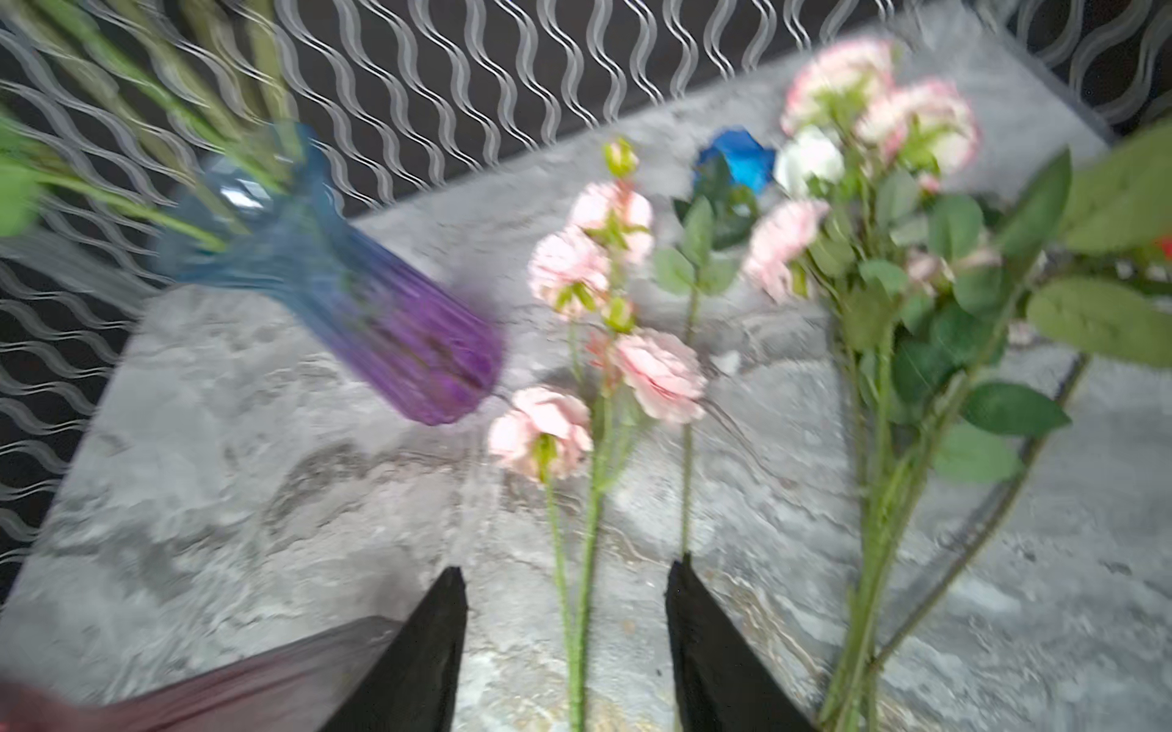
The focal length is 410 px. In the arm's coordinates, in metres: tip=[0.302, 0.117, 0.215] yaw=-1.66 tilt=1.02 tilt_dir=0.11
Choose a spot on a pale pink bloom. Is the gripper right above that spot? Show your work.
Pale pink bloom: at (657, 364)
Going straight down, the gripper lands at: (670, 605)
Gap right in the picture ≈ 0.012 m, ignoring height (the point only appears left of the landing spot because of the viewpoint)
Gap up in the picture ≈ 0.137 m
Picture right, in the arm's axes = (cos(yaw), sin(yaw)) = (cos(-1.66), sin(-1.66)) = (-0.089, -0.996)
Picture up, in the arm's axes = (-sin(yaw), cos(yaw)) = (0.996, -0.089)
Move = gap right × picture right + gap up × picture up = 0.012 × (-0.089, -0.996) + 0.137 × (0.996, -0.089) = (0.135, -0.024) m
New position = tip + move = (0.302, 0.117) + (0.135, -0.024) = (0.437, 0.093) m
Length of the move = √(0.135² + (-0.024)²) = 0.137 m
Lined up (within 0.02 m)? 0.137 ≥ 0.02, so no
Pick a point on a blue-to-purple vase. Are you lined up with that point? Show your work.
Blue-to-purple vase: at (405, 333)
Going straight down, the gripper lands at: (670, 605)
Gap right in the picture ≈ -0.163 m
Gap up in the picture ≈ 0.161 m
Picture right, in the arm's axes = (cos(yaw), sin(yaw)) = (cos(-1.66), sin(-1.66)) = (-0.089, -0.996)
Picture up, in the arm's axes = (-sin(yaw), cos(yaw)) = (0.996, -0.089)
Move = gap right × picture right + gap up × picture up = -0.163 × (-0.089, -0.996) + 0.161 × (0.996, -0.089) = (0.175, 0.148) m
New position = tip + move = (0.302, 0.117) + (0.175, 0.148) = (0.477, 0.265) m
Length of the move = √(0.175² + 0.148²) = 0.229 m
Lined up (within 0.02 m)? 0.229 ≥ 0.02, so no
